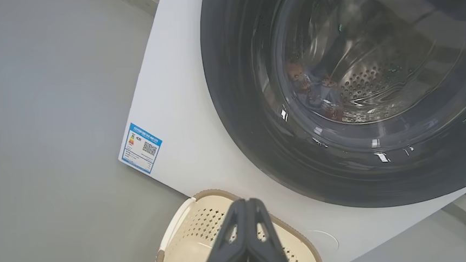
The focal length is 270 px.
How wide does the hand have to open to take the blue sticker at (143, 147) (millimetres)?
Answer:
71 mm
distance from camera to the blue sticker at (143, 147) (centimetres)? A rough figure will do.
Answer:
53 cm
